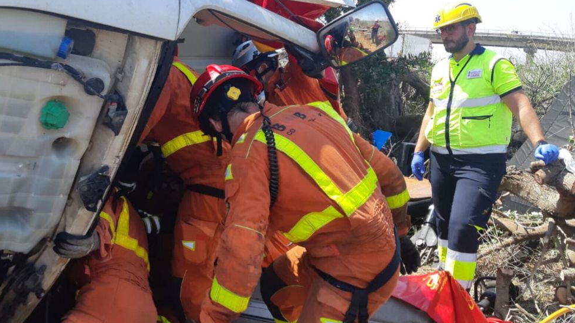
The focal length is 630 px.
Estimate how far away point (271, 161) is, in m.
2.467
